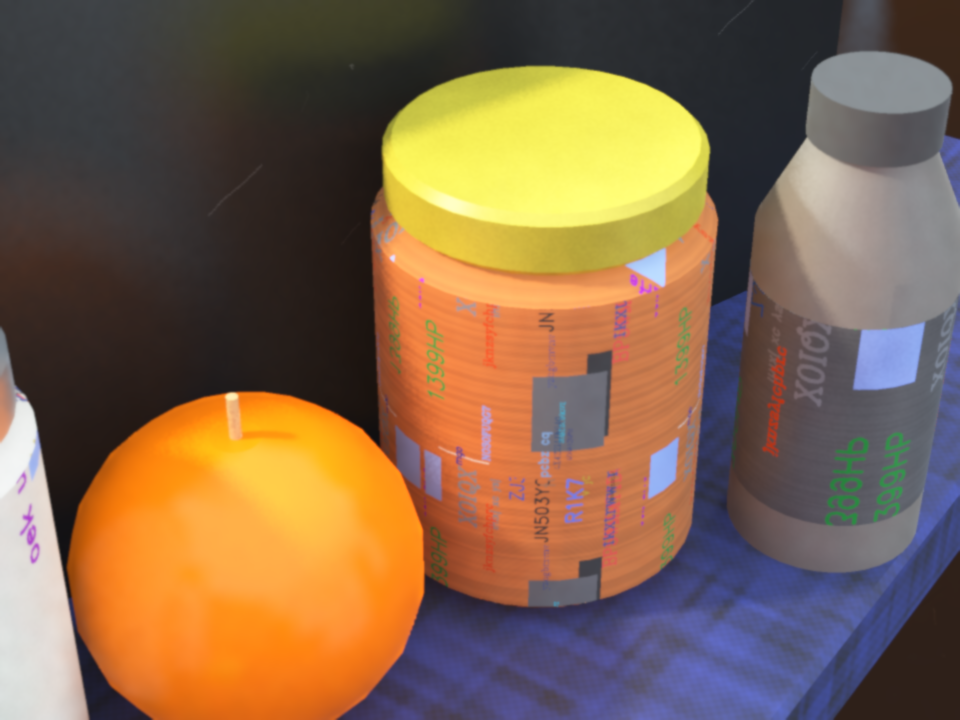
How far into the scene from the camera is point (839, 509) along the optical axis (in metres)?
0.430

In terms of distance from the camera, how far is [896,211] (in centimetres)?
39.1

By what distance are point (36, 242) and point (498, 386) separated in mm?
103

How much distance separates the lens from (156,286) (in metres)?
0.406

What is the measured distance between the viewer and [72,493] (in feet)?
1.376

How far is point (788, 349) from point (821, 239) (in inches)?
1.15

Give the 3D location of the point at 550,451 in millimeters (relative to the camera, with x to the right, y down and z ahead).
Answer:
(16, 20, 396)

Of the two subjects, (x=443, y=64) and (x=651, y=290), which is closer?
(x=651, y=290)

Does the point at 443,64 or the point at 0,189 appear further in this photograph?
the point at 443,64

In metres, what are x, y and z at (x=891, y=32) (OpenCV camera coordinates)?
(0.490, -0.390, 2.147)

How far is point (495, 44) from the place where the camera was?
435mm

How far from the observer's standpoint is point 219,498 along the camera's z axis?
359 millimetres

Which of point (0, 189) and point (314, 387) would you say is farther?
point (314, 387)

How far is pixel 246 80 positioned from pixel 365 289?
0.072 meters

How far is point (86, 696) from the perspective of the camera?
0.408 m

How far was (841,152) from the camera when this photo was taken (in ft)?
1.274

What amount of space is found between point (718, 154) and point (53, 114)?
207 millimetres
